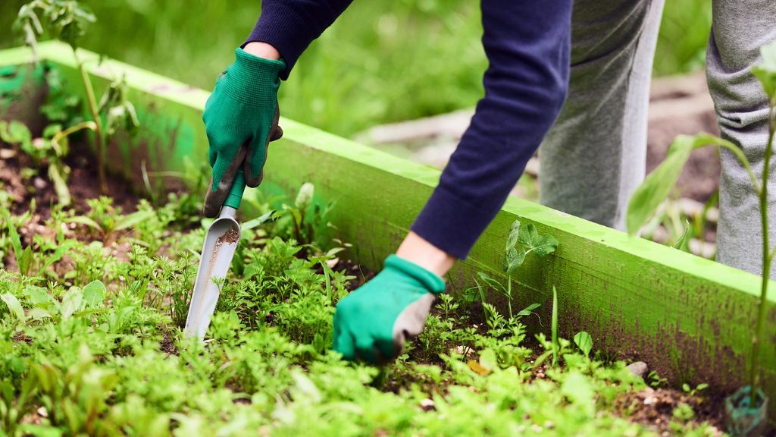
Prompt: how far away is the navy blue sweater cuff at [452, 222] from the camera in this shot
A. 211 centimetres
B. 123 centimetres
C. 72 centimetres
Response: B.

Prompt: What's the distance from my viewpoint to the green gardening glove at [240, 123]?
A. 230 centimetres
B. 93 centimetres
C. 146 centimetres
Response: C.

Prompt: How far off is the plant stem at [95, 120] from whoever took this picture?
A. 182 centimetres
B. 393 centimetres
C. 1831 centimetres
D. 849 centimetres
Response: A.

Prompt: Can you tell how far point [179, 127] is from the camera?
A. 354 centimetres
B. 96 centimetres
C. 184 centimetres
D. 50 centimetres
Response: C.

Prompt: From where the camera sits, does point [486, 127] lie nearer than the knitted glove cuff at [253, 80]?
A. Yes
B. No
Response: A.

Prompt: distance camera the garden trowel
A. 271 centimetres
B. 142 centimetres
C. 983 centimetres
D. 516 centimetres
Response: B.

